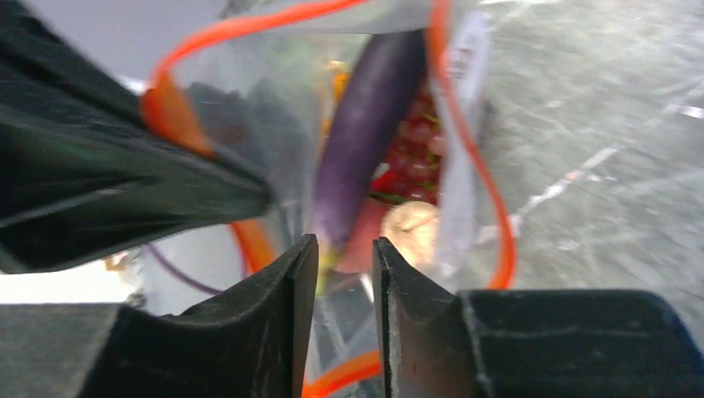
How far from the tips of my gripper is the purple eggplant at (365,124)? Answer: 3.6 inches
